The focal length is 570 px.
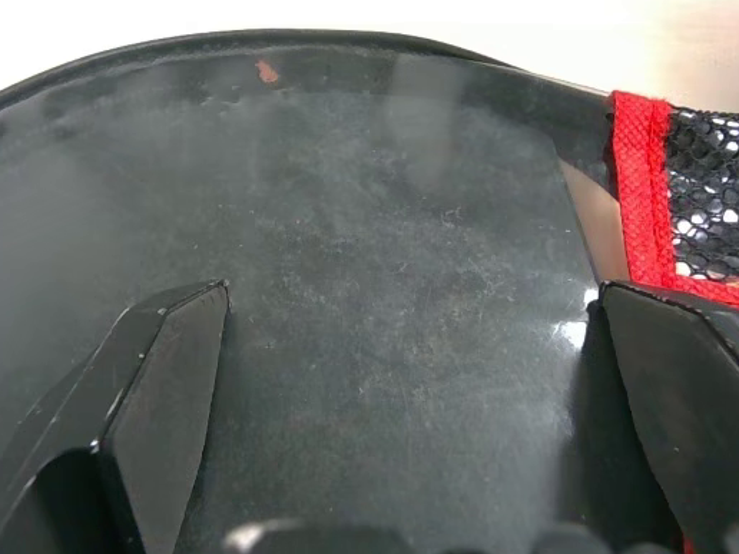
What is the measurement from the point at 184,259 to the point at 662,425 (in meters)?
0.091

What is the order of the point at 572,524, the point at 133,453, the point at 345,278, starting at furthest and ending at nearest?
the point at 345,278
the point at 572,524
the point at 133,453

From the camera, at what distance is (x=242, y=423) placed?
0.098 metres

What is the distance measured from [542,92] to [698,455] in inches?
3.56

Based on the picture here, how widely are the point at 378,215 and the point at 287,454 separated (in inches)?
2.04

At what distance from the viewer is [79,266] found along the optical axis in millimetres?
117

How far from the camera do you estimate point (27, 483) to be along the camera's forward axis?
0.180 feet

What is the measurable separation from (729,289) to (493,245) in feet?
0.144

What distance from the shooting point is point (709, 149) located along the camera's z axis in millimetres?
117

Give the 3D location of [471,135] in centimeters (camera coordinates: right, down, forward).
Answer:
(2.4, -3.3, 13.0)

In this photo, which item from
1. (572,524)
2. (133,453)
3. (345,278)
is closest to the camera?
(133,453)

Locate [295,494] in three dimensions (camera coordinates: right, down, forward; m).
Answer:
(-0.012, 0.035, 0.091)

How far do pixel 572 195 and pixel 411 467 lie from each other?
6.6cm

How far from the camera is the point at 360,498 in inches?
3.56

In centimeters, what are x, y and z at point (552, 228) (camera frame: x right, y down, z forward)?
(3.8, -1.0, 11.6)

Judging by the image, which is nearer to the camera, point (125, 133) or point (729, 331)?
point (729, 331)

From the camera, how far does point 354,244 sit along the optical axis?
0.381 feet

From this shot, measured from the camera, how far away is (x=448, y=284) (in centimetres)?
11.0

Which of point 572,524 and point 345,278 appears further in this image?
point 345,278

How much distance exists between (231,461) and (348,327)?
3.1cm

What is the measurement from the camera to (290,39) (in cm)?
14.5

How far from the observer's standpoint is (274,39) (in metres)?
0.145
